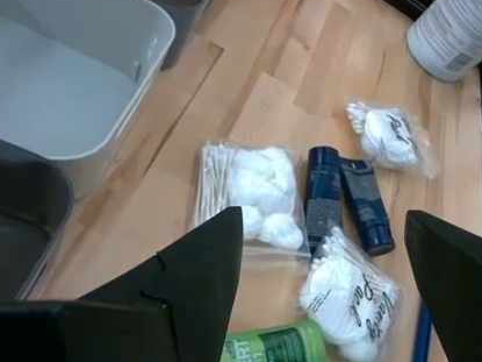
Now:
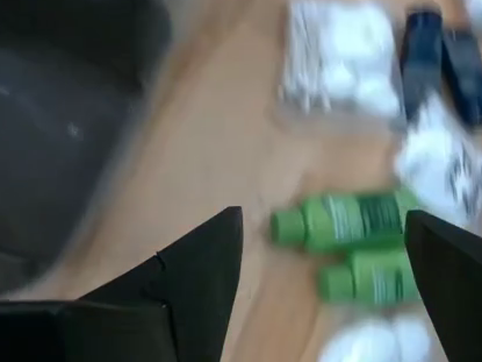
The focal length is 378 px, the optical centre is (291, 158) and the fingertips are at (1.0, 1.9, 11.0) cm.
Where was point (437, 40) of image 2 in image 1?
[336, 172]
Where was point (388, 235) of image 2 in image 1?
out of view
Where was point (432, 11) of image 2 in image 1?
[330, 147]
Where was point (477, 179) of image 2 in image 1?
[380, 302]
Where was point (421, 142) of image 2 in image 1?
[323, 273]
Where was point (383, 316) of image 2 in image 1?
out of view
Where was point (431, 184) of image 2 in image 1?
[334, 315]
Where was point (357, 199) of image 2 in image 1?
[261, 338]
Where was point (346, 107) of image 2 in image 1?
[253, 245]
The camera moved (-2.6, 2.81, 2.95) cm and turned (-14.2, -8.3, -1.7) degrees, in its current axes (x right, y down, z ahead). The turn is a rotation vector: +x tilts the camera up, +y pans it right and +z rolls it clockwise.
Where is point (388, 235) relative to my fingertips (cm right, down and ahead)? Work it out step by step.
In image 1: out of view, so can't triangulate
Depth by eye ≈ 24.0 cm
Right of the camera = (x - centre x) * depth / focal length = (388 - 291) * 24.0 / 378 = 6.2 cm
Down from the camera = (y - centre y) * depth / focal length = (235 - 158) * 24.0 / 378 = 4.9 cm
From the fingertips = (right, down, depth) - fingertips = (6.2, 4.9, 24.0) - (1.0, 1.9, 11.0) = (5.2, 3.0, 13.0) cm
Between the fingers? no
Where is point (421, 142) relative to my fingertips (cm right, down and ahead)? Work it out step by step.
In image 1: (323, 273)
Lens distortion: small
With the camera's turn undone = (323, 273) rotated by (14.2, 8.3, 1.7) degrees = (375, 179)
Parallax in x = 375 - 421 = -46 px
Pixels from centre = 375 - 291 = 84 px
Depth = (focal length * move right - pixels from centre * move ahead) / parallax = (378 * (-2.6) - 84 * 2.95) / (-46) = (-982.8 - 247.8) / (-46) = -1230.6 / (-46) = 26.8 cm
Right of the camera = (x - centre x) * depth / focal length = (421 - 291) * 26.8 / 378 = 9.2 cm
Down from the camera = (y - centre y) * depth / focal length = (142 - 158) * 26.8 / 378 = -1.1 cm
From the fingertips = (right, down, depth) - fingertips = (9.2, -1.1, 26.8) - (1.0, 1.9, 11.0) = (8.2, -3.0, 15.8) cm
Between the fingers? no
